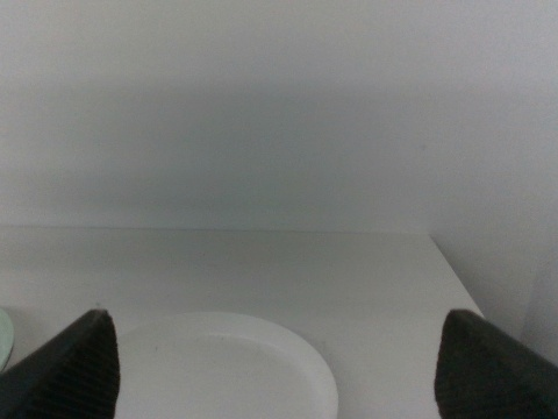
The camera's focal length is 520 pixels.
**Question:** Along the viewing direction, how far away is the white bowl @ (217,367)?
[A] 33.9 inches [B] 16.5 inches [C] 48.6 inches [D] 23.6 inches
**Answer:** [B] 16.5 inches

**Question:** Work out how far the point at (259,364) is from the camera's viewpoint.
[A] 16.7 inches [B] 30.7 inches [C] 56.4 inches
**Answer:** [A] 16.7 inches

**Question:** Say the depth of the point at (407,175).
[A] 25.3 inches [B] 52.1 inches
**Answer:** [A] 25.3 inches

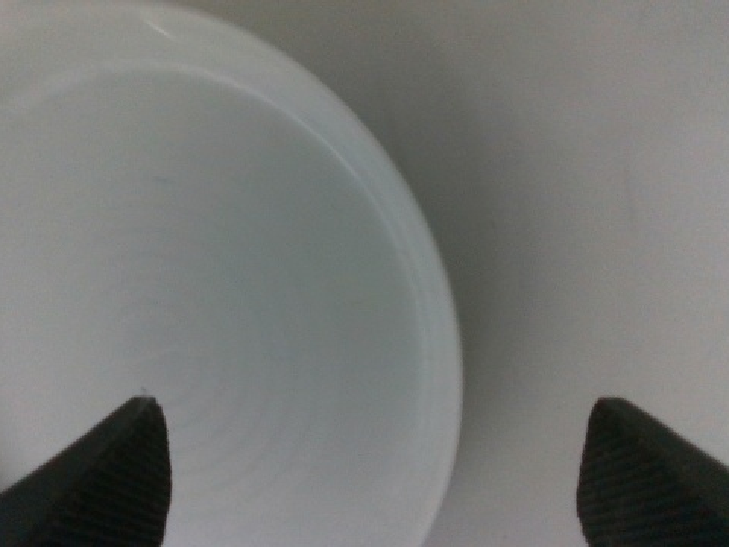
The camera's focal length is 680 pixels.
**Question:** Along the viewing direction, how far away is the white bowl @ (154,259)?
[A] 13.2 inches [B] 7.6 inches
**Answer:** [B] 7.6 inches

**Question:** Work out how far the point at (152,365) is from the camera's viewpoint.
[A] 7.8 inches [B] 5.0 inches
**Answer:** [A] 7.8 inches

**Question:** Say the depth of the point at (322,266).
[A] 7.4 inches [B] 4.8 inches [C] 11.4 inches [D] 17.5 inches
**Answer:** [A] 7.4 inches

